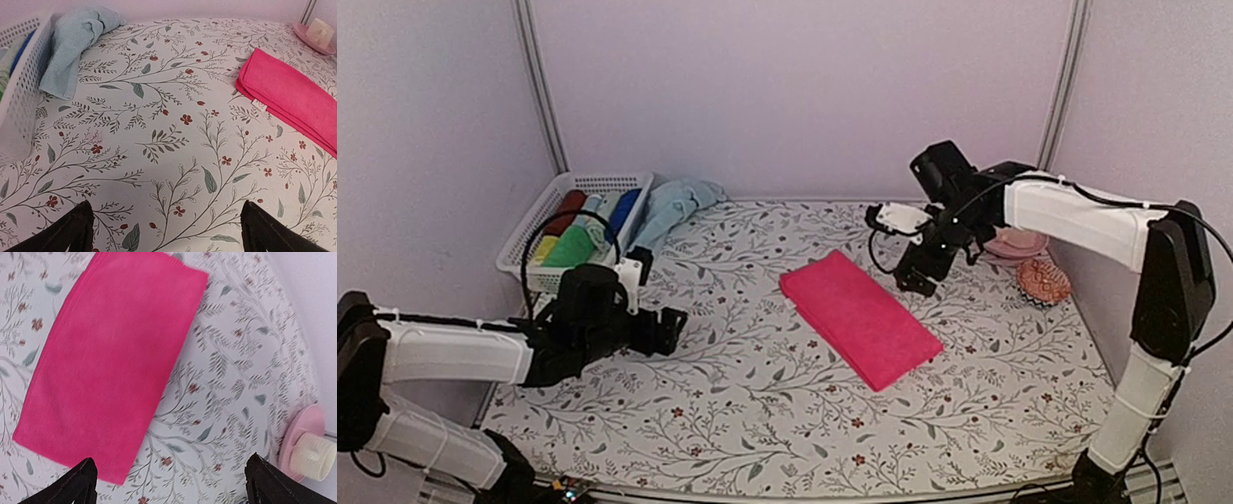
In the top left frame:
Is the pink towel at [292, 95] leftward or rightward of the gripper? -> Should be right.
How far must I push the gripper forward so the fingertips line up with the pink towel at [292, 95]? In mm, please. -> About 214 millimetres.
